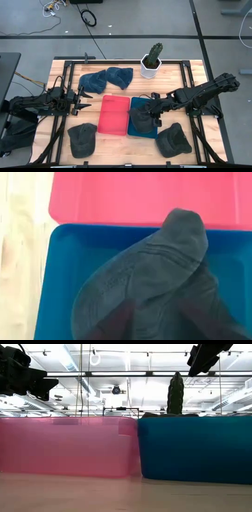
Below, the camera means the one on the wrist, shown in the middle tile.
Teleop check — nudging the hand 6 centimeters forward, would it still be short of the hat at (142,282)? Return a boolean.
false
